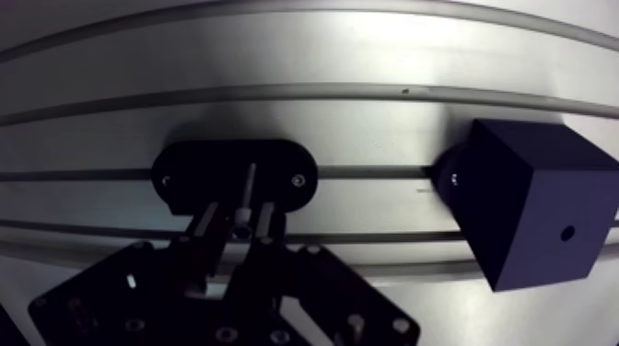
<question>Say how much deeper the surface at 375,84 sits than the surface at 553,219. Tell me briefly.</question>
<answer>Measured from the camera, the surface at 375,84 sits behind the surface at 553,219 by 1.7in.</answer>
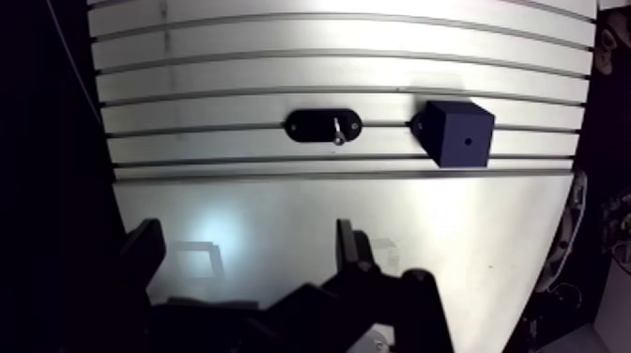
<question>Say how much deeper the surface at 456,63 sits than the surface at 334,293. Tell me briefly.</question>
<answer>Measured from the camera, the surface at 456,63 sits behind the surface at 334,293 by 13.8in.</answer>
